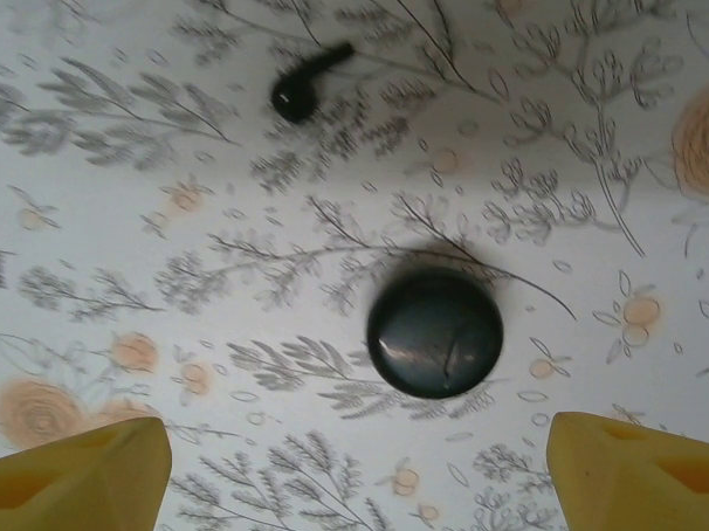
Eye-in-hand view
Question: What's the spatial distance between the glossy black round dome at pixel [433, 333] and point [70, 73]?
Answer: Between the glossy black round dome at pixel [433, 333] and point [70, 73], the distance is 15.9cm.

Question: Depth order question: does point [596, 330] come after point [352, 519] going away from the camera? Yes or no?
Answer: No

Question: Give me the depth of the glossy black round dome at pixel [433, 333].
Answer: Judging by eye, the glossy black round dome at pixel [433, 333] is 15.9cm from the camera.

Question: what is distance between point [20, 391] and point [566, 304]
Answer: The straight-line distance between point [20, 391] and point [566, 304] is 23.0cm.

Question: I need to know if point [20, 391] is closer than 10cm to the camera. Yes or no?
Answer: No

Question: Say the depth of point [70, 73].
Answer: The distance between the camera and point [70, 73] comes out to 16.1cm.

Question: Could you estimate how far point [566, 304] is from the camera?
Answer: The distance between the lens and point [566, 304] is 17.2cm.

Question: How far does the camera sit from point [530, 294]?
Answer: In camera coordinates, point [530, 294] has a depth of 17.2cm.

